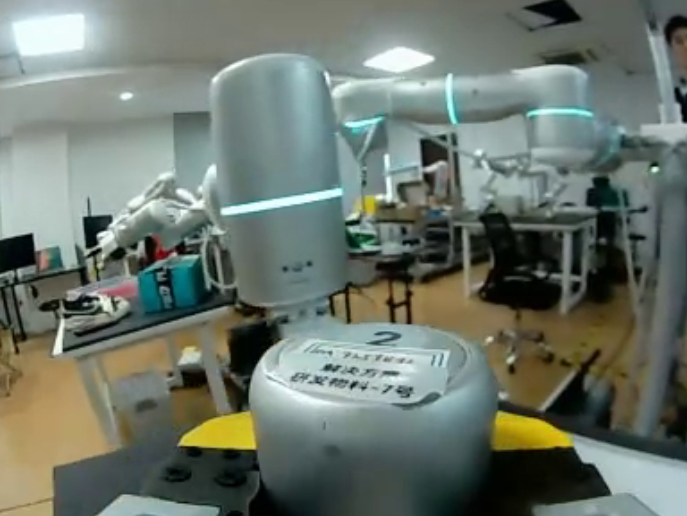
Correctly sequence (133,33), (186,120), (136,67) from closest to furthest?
(133,33) → (136,67) → (186,120)

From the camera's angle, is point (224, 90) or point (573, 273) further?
point (573, 273)

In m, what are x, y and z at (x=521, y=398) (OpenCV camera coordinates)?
(0.892, 0.728, 1.689)

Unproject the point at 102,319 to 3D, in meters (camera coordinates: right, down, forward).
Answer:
(-0.909, 0.231, 1.205)

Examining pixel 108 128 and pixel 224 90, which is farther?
pixel 108 128

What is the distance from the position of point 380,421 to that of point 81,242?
4971 mm

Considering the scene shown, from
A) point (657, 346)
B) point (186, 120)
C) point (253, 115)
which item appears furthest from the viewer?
point (186, 120)

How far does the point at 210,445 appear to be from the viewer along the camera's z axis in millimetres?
86

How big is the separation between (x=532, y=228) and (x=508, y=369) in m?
1.339

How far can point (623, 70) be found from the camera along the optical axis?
345.9 centimetres

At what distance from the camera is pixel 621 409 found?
117.6 centimetres

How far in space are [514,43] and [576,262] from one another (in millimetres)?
2354

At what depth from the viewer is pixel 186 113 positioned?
455.2 centimetres

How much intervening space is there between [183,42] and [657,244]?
3.615 meters

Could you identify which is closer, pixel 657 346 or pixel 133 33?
pixel 657 346

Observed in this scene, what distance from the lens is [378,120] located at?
2.282 ft

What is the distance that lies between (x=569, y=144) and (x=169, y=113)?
5.058 m

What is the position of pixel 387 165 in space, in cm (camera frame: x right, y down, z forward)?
(61.3, -131.4, 527.1)

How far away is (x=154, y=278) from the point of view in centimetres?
131.2

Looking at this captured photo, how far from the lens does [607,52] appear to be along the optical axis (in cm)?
304.4

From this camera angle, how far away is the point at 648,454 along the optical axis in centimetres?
31.3

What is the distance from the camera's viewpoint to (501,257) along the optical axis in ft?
7.356

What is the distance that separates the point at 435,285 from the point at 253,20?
3228 millimetres
